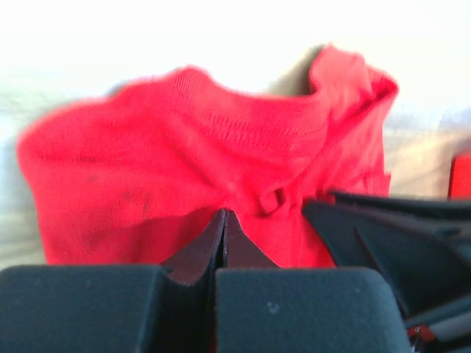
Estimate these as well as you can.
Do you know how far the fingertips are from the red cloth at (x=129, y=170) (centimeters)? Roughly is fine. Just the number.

5

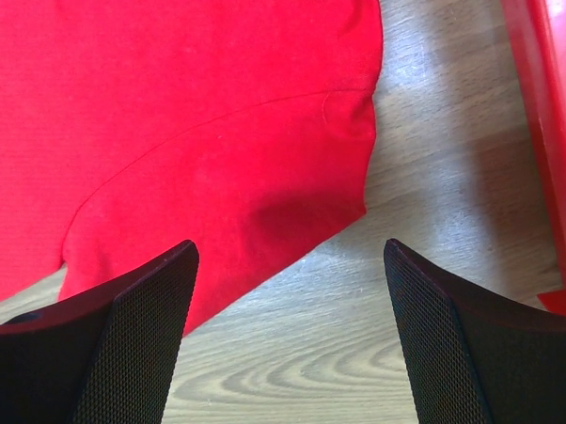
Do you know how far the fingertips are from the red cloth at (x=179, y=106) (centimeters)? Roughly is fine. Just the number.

9

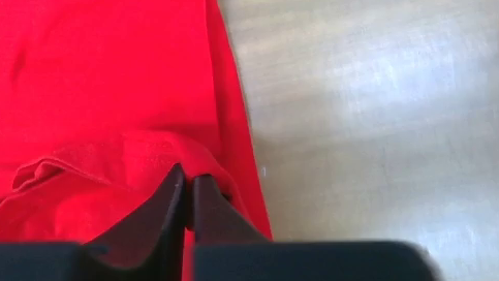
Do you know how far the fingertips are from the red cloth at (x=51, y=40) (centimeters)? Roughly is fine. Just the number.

11

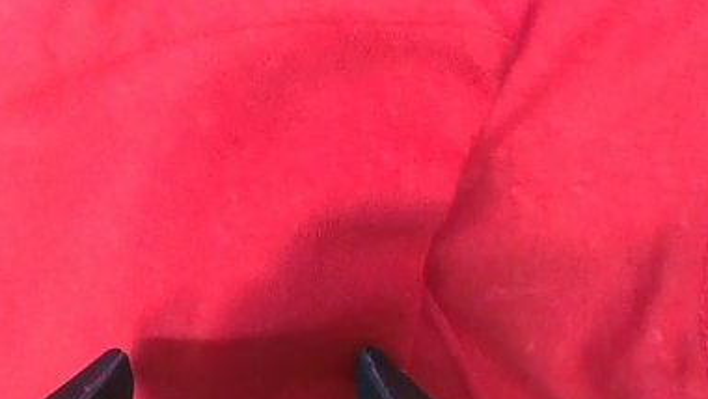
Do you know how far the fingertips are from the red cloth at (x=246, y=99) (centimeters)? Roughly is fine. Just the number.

5

